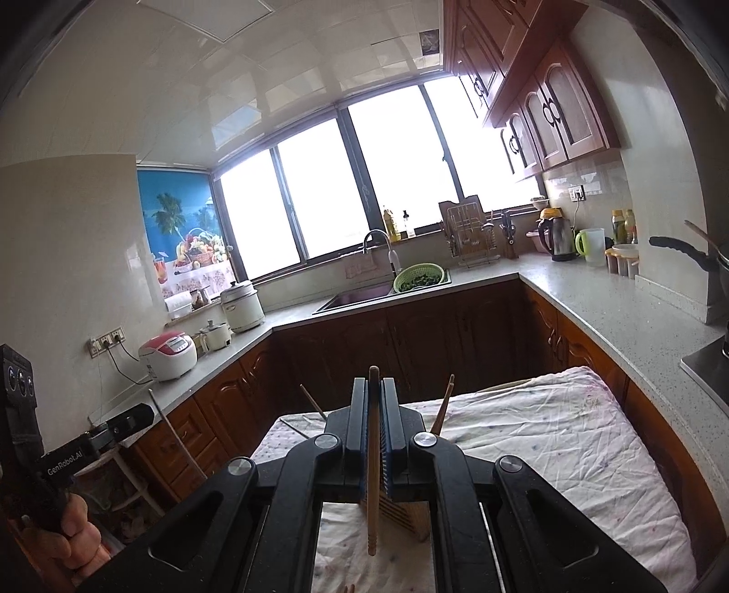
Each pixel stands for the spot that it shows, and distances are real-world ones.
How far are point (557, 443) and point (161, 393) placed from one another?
1.42m

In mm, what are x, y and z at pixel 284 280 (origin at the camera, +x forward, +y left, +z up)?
(2196, 701, 264)

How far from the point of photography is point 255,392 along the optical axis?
4.566 feet

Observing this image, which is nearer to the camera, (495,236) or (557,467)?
(557,467)

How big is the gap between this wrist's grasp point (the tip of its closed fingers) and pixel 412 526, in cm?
27.7

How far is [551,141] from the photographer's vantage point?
2.827 feet

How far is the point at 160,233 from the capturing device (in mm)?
1566

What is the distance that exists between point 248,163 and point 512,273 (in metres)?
2.31

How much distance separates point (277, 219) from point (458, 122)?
65.76 inches

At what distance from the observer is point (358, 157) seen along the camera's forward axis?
1.92 m

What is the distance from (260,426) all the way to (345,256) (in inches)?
49.80

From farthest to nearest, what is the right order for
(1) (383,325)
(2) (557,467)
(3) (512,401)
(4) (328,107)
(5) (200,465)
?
(4) (328,107), (1) (383,325), (5) (200,465), (3) (512,401), (2) (557,467)

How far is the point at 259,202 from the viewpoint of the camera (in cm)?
220.2

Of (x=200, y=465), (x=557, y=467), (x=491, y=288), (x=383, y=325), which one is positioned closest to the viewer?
(x=557, y=467)

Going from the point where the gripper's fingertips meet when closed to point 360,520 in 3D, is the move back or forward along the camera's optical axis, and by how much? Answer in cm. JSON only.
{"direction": "forward", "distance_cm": 21.7}

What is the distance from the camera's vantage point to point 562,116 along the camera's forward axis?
0.67 m

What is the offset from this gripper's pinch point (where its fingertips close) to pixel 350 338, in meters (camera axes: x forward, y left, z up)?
(1.407, 0.111, -0.102)

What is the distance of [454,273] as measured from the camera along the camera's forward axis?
1560 millimetres

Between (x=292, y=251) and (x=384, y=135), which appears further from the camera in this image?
(x=292, y=251)

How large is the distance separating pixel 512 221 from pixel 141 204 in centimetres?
246.6

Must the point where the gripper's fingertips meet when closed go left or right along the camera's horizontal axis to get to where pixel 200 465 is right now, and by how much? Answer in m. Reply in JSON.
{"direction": "left", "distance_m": 0.735}

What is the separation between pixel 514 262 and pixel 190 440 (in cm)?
184.7

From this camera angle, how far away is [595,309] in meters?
0.61

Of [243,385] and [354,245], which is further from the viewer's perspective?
[354,245]

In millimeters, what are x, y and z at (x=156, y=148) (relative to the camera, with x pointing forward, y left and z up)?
(1300, 1533, 1179)

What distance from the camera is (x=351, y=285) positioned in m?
2.02

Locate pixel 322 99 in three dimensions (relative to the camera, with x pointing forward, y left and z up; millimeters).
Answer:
(1674, 367, 1636)
